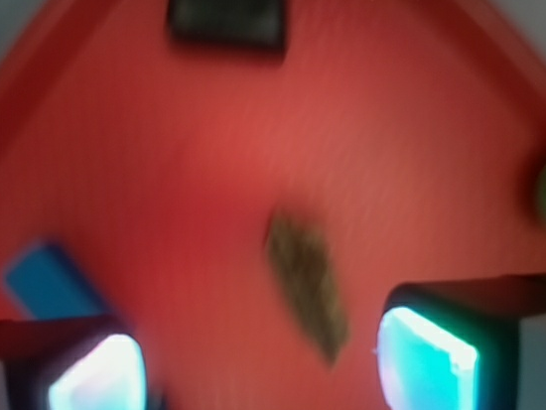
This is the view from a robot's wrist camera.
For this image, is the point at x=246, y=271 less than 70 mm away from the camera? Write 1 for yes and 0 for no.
0

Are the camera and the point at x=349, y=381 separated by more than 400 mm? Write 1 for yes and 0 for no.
0

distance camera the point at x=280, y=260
156 mm

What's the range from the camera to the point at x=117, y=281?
159 mm

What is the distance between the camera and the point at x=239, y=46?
144 mm

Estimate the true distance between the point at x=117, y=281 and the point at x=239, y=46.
126 mm

